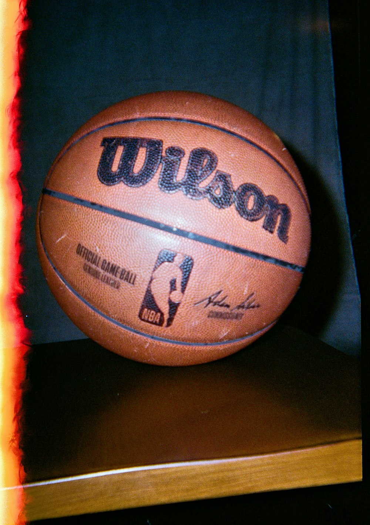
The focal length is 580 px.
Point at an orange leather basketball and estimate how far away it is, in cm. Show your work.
Pixel: (175, 228)
Edge pixels: (70, 316), (279, 139)
Apparent size = √((279 - 70)² + (316 - 139)²) = 274 px
Actual size ≈ 23.9 cm
Depth = focal length × actual size / apparent size = 580 × 23.9 / 274 = 50.6 cm
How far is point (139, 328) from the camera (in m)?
0.509
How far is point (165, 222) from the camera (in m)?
0.480
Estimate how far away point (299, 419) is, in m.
0.472
